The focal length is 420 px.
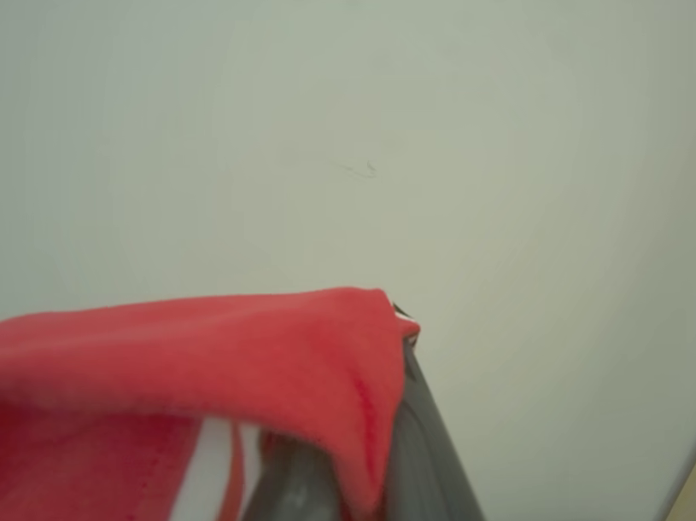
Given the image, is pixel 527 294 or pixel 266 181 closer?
pixel 266 181

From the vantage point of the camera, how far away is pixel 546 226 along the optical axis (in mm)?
512

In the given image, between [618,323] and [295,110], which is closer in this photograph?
[295,110]

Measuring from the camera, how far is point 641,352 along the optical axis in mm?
590

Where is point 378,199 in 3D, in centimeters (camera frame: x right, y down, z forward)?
(3.6, -6.9, 48.0)

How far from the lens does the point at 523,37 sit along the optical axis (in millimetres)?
463

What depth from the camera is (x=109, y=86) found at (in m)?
0.42

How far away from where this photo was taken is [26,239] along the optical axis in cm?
43.2

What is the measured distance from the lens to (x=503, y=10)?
455 millimetres

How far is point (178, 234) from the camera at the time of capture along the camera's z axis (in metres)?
0.46

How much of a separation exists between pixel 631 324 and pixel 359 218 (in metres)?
0.44

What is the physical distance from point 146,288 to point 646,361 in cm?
70.6

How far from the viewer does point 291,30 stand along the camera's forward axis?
43.0 centimetres

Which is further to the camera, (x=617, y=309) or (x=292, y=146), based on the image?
(x=617, y=309)

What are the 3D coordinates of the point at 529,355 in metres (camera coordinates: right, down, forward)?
(0.257, 0.132, 0.559)

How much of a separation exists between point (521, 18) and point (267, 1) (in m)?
0.27

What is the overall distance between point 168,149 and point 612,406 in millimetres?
711

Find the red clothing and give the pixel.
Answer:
(134, 409)
